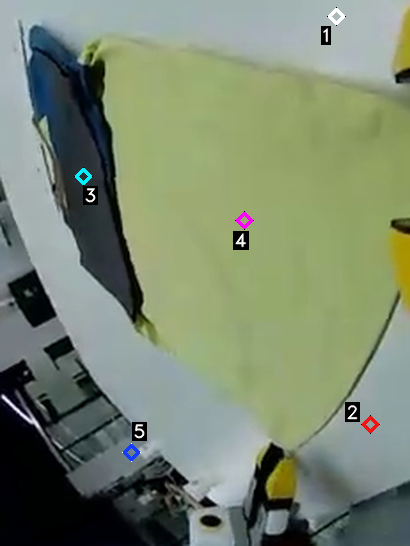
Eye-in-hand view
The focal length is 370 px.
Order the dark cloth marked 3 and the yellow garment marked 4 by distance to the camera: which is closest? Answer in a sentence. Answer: In this photo, of the dark cloth marked 3 and the yellow garment marked 4, the one closer to the camera is the yellow garment.
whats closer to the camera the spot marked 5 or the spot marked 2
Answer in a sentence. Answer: From the camera's viewpoint, the closer of the spot marked 5 and the spot marked 2 is the spot marked 2.
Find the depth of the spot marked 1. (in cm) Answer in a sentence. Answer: By my estimate, the spot marked 1 is 10.7 cm from the camera.
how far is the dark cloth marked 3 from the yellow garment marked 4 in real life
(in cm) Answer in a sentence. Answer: As the crow flies, the yellow garment marked 4 to the dark cloth marked 3 is 21.3 cm.
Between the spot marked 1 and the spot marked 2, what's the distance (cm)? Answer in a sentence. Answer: Measured point to point, the spot marked 1 and the spot marked 2 are 26.1 cm apart.
